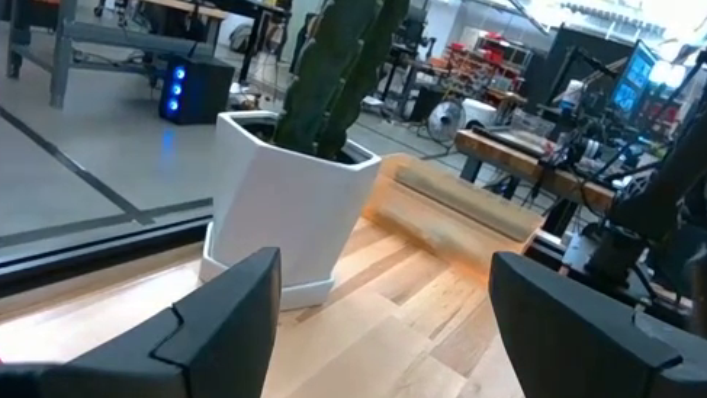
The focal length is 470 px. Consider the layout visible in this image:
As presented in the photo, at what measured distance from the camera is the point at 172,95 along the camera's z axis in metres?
3.424

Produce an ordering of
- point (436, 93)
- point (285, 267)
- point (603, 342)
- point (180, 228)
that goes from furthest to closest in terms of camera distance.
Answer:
point (436, 93)
point (180, 228)
point (285, 267)
point (603, 342)

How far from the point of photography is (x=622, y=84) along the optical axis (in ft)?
8.808

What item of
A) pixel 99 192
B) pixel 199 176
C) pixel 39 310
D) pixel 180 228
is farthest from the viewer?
pixel 199 176

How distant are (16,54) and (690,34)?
5886mm

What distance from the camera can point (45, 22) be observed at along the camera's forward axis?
3652 millimetres

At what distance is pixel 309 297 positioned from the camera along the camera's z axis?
422 millimetres

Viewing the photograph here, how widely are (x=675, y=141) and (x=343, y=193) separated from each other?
16.95 inches

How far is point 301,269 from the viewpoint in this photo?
0.403 m

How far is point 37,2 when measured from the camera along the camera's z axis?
353.8 cm

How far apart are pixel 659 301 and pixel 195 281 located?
0.639 m

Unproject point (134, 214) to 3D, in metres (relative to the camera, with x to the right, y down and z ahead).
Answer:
(-1.030, 0.071, 2.203)

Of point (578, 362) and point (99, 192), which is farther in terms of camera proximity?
point (99, 192)

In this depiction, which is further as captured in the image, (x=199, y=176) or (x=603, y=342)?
(x=199, y=176)

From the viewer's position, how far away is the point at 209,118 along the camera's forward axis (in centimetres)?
366.9

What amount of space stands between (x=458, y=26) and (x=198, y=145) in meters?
3.182

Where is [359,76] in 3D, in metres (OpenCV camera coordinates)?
(0.004, -0.097, 0.371)

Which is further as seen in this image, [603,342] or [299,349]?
[299,349]

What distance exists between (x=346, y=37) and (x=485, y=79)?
15.384 feet

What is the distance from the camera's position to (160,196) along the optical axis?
7.969 ft

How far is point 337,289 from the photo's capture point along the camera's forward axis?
469 mm

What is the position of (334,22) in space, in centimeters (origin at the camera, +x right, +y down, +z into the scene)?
(-1.4, -13.2, 34.9)

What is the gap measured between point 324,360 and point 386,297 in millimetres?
135
